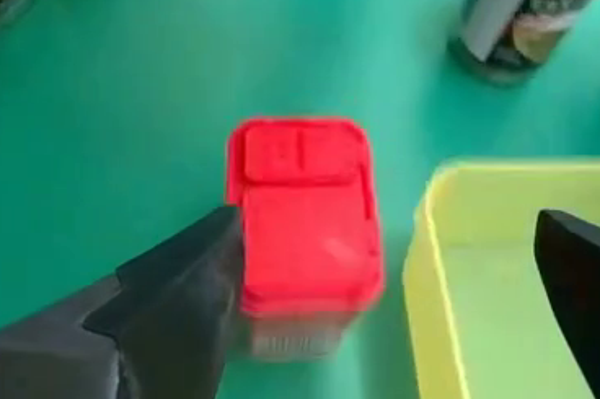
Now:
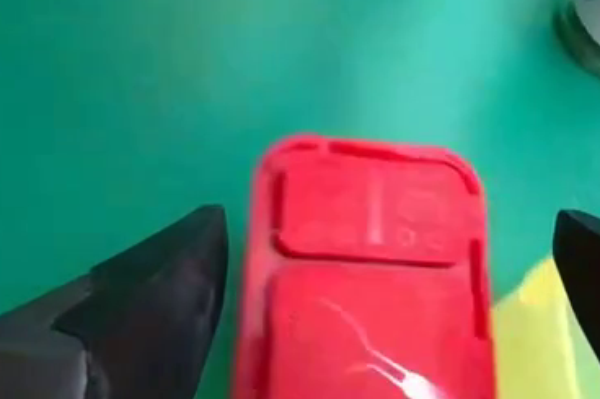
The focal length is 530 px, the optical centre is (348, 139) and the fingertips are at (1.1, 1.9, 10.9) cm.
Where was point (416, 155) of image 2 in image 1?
[324, 123]
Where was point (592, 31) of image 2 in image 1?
[472, 50]
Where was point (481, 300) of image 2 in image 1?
[368, 198]
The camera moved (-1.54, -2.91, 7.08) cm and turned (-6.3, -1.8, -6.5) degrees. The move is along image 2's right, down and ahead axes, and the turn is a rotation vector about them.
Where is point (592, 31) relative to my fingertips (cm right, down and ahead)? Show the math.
Match in image 1: (472, 50)
Lens distortion: small
With the camera's turn undone = (472, 50) rotated by (6.3, 1.8, 6.5) degrees = (506, 4)
Disparity in x = 506 - 592 = -86 px
Pixels from centre = 506 - 348 = 158 px
Depth = (focal length * move right - pixels from centre * move ahead) / disparity = (530 * (-1.54) - 158 * 7.08) / (-86) = (-816.2 - 1118.64) / (-86) = -1934.84 / (-86) = 22.5 cm
Right of the camera = (x - centre x) * depth / focal length = (592 - 348) * 22.5 / 530 = 10.4 cm
Down from the camera = (y - centre y) * depth / focal length = (31 - 139) * 22.5 / 530 = -4.6 cm
Offset = (right, down, depth) - fingertips = (10.4, -4.6, 22.5) - (1.1, 1.9, 10.9) = (9.3, -6.5, 11.6) cm
Is that point where the fingertips would close? no
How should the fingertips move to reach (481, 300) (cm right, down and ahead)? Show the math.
Match in image 1: (368, 198)
Lens distortion: small
With the camera's turn undone = (368, 198) rotated by (6.3, 1.8, 6.5) degrees = (381, 142)
Disparity in y = 142 - 300 = -158 px
Pixels from centre = 142 - 139 = 3 px
Depth = (focal length * move down - pixels from centre * move ahead) / disparity = (530 * (-2.91) - 3 * 7.08) / (-158) = (-1542.3 - 21.24) / (-158) = -1563.54 / (-158) = 9.9 cm
Right of the camera = (x - centre x) * depth / focal length = (481 - 348) * 9.9 / 530 = 2.5 cm
Down from the camera = (y - centre y) * depth / focal length = (300 - 139) * 9.9 / 530 = 3.0 cm
Offset = (right, down, depth) - fingertips = (2.5, 3.0, 9.9) - (1.1, 1.9, 10.9) = (1.4, 1.1, -1.0) cm
Is that point where the fingertips would close? yes
